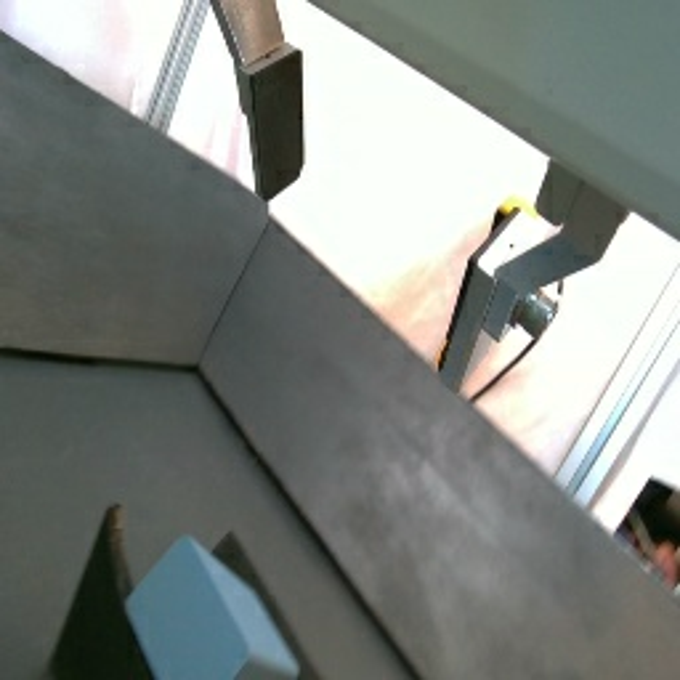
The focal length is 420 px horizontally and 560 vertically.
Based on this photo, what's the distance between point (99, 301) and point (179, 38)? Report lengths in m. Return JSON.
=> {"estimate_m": 0.679}
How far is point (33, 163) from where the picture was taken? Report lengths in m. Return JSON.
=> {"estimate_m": 0.359}
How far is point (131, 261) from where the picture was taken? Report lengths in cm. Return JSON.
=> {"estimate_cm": 42.9}
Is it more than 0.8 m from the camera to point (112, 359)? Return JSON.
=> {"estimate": false}
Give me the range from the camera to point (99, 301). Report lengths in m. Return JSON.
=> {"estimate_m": 0.396}
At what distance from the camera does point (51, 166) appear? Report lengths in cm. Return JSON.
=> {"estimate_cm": 37.2}
